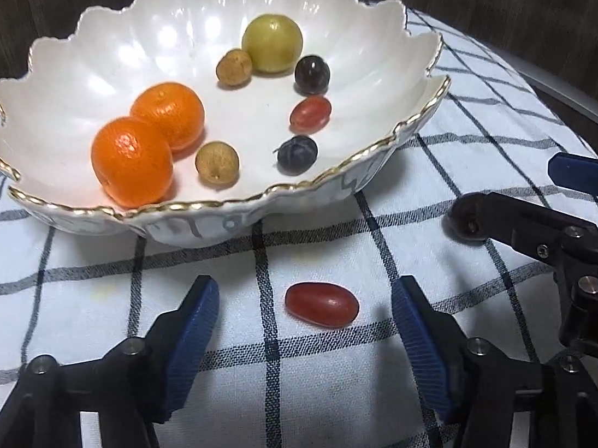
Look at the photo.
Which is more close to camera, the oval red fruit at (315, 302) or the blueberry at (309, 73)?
oval red fruit
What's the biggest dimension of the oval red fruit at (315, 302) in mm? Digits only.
30
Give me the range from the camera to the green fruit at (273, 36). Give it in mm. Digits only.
222
